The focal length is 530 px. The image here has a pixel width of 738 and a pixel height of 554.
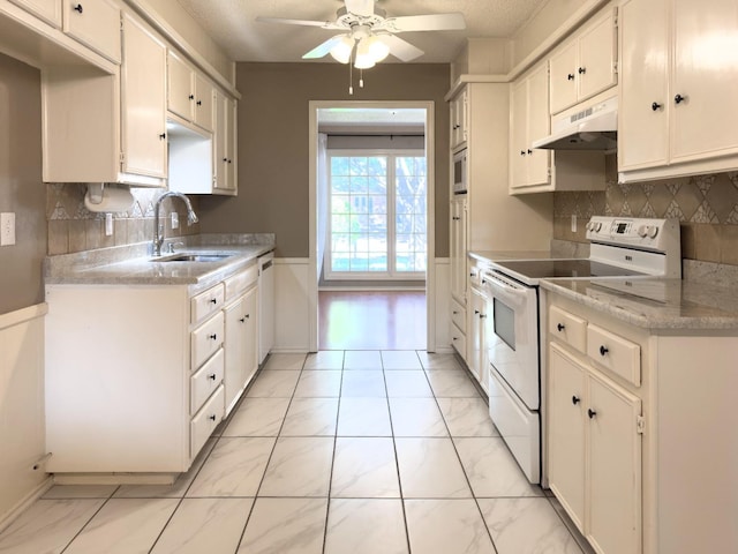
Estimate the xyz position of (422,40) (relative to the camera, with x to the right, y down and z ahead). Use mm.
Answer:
(394, -1735, 3926)

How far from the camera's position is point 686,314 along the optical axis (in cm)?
143

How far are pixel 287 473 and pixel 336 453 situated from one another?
303 millimetres

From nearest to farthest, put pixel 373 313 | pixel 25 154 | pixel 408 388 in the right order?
pixel 25 154 < pixel 408 388 < pixel 373 313

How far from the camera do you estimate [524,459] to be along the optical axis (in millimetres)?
2355

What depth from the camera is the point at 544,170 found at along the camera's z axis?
315 centimetres

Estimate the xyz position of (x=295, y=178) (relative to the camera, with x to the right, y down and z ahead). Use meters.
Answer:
(-0.63, -0.85, 4.58)

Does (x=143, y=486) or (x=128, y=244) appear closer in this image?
(x=143, y=486)

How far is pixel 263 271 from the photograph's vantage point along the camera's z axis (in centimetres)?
409

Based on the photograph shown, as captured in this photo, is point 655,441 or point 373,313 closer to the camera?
point 655,441

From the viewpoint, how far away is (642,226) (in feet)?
7.78

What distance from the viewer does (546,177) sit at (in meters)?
3.14

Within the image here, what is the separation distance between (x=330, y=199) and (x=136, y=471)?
6.72 meters

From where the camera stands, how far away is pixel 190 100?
10.7ft

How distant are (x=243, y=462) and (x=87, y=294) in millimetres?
1053

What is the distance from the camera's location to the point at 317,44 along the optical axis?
13.1 ft

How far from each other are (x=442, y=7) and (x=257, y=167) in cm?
202

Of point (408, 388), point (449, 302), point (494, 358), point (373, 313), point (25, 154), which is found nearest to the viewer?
point (25, 154)

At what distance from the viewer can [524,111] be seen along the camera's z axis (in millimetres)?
3490

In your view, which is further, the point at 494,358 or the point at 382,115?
the point at 382,115

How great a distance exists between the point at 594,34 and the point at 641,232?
3.11ft

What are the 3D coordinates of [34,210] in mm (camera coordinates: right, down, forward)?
(-1377, -273, 2193)

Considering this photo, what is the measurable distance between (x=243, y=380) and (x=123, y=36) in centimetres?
202
